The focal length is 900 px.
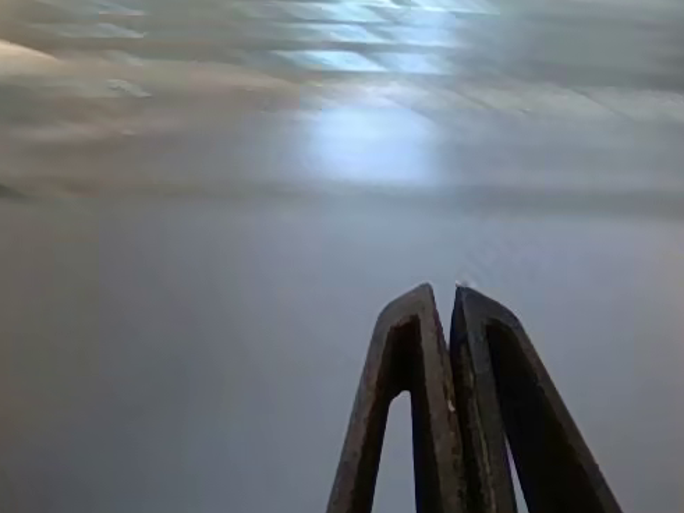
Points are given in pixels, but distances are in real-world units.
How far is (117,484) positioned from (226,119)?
13.97 inches

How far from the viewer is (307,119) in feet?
1.72

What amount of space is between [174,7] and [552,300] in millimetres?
312

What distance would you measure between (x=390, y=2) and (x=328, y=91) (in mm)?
64

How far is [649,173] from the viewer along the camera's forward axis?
1.861ft

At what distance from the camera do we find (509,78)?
52.4 cm

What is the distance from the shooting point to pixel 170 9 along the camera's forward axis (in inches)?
20.62

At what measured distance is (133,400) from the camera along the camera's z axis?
66.5cm

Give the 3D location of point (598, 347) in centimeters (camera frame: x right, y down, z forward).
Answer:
(19.0, 6.7, 66.9)

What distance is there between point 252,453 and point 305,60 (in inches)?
13.16

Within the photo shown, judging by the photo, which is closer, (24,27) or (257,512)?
(24,27)

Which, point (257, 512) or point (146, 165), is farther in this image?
point (257, 512)

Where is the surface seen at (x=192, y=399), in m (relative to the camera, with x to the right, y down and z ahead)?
(-0.110, 0.105, 0.671)

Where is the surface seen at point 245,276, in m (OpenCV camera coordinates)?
(-0.062, 0.013, 0.595)

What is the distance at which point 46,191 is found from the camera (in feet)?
1.78

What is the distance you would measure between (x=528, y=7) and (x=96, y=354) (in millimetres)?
360

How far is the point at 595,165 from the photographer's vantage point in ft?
1.84

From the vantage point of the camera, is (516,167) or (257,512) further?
(257,512)

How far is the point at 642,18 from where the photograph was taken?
528 millimetres

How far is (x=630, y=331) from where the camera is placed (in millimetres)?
660

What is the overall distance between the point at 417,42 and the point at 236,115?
0.11m
